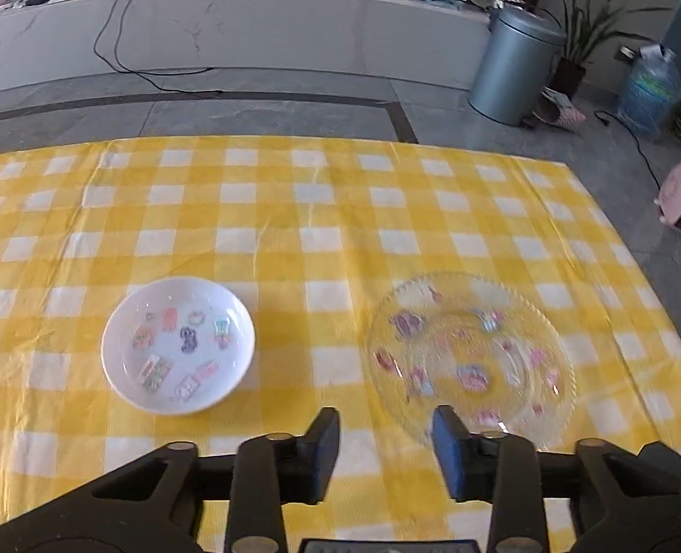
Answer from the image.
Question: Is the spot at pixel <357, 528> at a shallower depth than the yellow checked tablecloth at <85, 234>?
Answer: yes

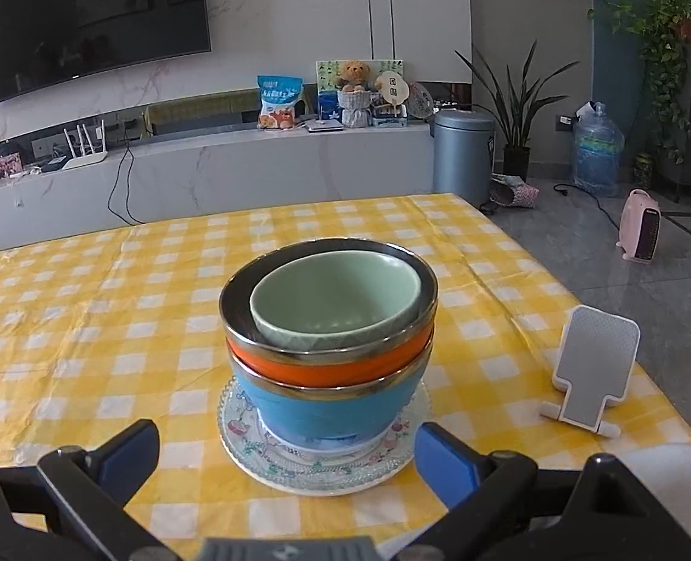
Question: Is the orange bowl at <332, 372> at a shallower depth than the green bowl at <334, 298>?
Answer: yes

